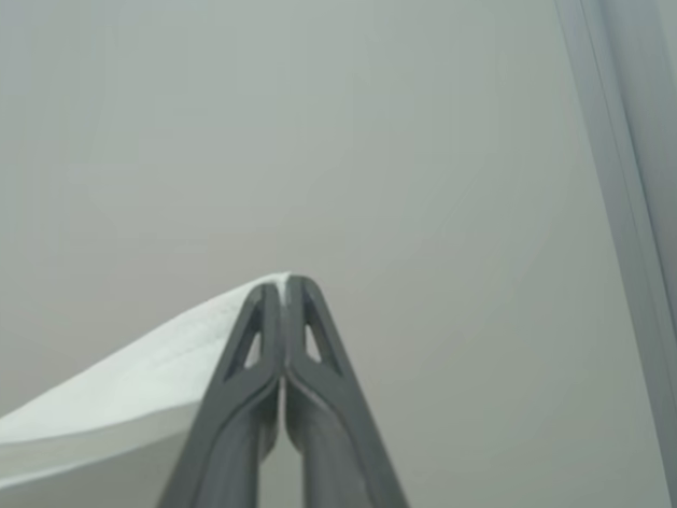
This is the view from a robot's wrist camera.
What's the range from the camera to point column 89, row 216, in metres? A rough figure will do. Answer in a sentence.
The distance from the camera to point column 89, row 216 is 0.50 m.
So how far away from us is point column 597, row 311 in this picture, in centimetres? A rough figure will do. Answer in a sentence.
Point column 597, row 311 sits 48 cm from the camera.
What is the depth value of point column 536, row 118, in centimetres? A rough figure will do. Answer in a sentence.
The camera sees point column 536, row 118 at a depth of 47 cm.
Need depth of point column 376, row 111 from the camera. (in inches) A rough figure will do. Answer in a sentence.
The distance between the lens and point column 376, row 111 is 19 in.
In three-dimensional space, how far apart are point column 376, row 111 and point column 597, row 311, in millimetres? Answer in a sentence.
The distance of point column 376, row 111 from point column 597, row 311 is about 254 mm.
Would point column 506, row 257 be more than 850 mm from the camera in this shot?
no
